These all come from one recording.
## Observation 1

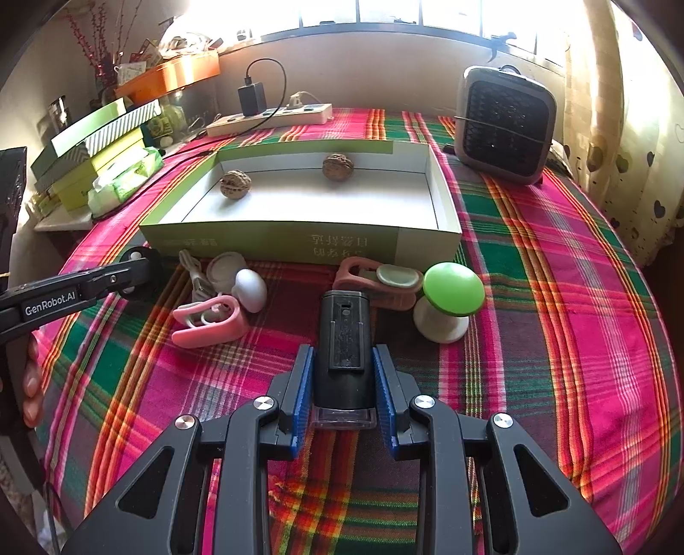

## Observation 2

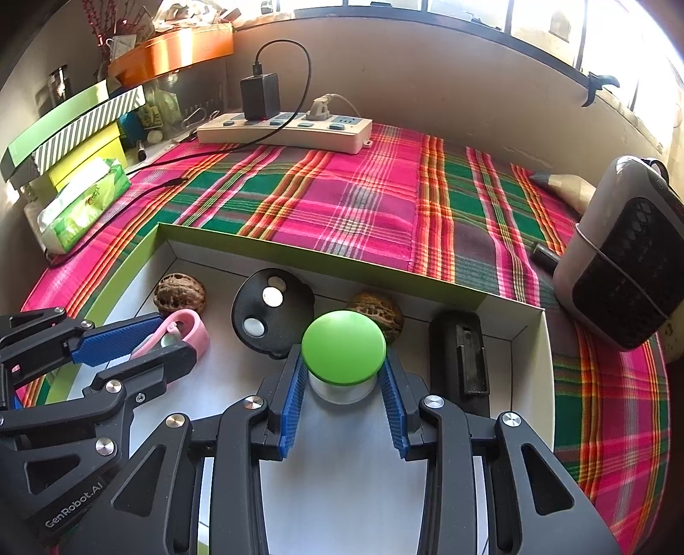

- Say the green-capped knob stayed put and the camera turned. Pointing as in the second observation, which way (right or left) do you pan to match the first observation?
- left
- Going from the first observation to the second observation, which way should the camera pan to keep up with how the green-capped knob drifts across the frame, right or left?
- left
